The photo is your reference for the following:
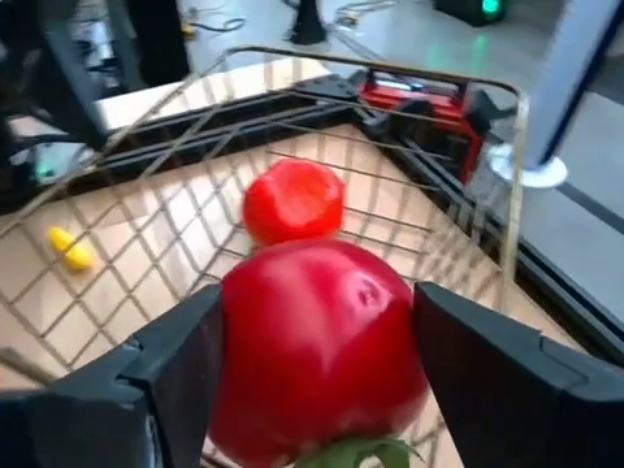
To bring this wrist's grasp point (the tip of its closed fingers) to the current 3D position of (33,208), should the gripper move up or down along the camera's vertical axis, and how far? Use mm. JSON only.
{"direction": "up", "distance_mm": 31}

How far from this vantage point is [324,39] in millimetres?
2722

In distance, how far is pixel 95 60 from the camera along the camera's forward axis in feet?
6.878

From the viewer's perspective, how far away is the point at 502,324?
8.3 cm

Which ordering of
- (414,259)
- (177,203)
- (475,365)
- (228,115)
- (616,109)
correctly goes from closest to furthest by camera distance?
(475,365) < (414,259) < (177,203) < (228,115) < (616,109)

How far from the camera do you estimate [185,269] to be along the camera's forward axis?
1.095ft

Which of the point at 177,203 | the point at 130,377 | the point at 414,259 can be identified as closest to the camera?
the point at 130,377

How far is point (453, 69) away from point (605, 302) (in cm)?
157.8

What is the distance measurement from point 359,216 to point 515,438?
312mm

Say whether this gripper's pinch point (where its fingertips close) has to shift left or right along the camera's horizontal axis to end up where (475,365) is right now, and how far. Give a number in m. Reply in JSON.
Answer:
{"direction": "right", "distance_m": 0.029}

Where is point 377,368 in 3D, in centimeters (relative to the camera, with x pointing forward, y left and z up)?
(10.0, -1.5, -3.1)

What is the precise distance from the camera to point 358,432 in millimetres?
100

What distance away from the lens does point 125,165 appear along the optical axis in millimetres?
395

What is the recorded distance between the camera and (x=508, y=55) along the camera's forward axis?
2541 mm

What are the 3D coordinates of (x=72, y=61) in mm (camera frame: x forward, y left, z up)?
(179, 107, 77)

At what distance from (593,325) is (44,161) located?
46.8 centimetres

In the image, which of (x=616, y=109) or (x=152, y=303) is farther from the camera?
(x=616, y=109)

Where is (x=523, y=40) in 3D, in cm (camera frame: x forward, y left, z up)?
(266.9, -127.1, 117.0)

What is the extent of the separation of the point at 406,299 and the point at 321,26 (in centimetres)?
290.8

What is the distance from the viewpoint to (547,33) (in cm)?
275.1

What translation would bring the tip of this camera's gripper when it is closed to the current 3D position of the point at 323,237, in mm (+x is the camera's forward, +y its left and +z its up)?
(205, -7, 16)

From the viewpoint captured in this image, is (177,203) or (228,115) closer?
(177,203)

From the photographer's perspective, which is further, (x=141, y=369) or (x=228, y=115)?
(x=228, y=115)

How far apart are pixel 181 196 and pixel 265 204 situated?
0.426 feet

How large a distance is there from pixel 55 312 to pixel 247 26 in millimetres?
2972

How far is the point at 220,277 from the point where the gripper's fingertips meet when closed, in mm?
229

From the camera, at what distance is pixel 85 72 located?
184mm
